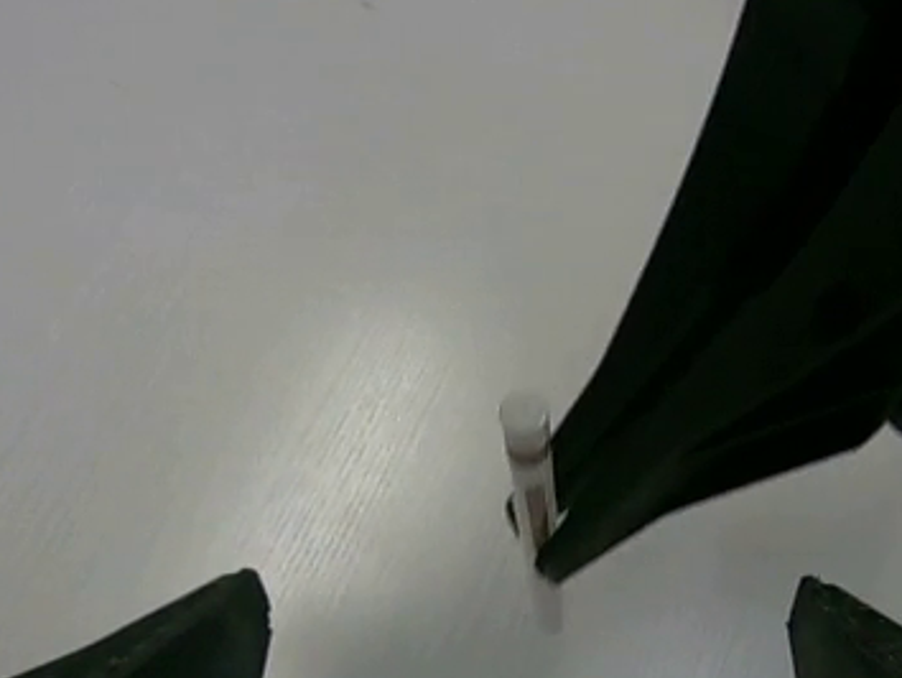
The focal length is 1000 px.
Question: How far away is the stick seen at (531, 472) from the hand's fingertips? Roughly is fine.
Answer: I estimate 53 millimeters.

